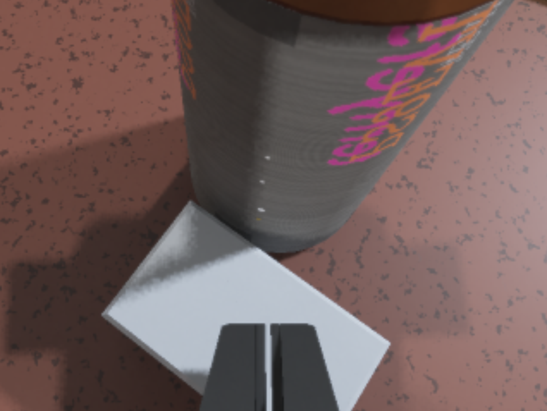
What's the range from the camera to the block @ x=233, y=288? Use a full sentence.
=> Measured from the camera, the block @ x=233, y=288 is 155 mm away.
What's the distance to the spot at x=195, y=122 from the camera position? Use a full sentence.
=> Judging by eye, the spot at x=195, y=122 is 129 mm from the camera.
What's the depth of the spot at x=391, y=246 in this frame? Use a full sentence.
=> The picture puts the spot at x=391, y=246 at a depth of 198 mm.
